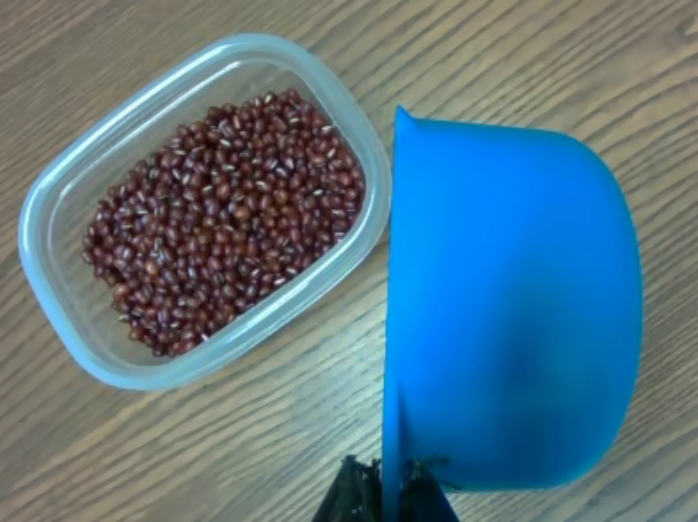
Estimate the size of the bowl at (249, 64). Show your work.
Physical span ≈ 16.1 cm
Edge pixels: (52, 322), (357, 104)
Apparent span = √((357 - 52)² + (322 - 104)²) = 375 px
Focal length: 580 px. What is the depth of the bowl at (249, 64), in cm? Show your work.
Depth = focal length × physical span / apparent span = 580 × 16.1 / 375 = 24.9 cm
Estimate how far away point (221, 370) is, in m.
0.312
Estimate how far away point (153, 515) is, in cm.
31.1
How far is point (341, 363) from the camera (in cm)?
30.5
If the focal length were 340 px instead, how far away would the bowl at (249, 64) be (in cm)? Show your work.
Depth = focal length × physical span / apparent span = 340 × 16.1 / 375 = 14.6 cm
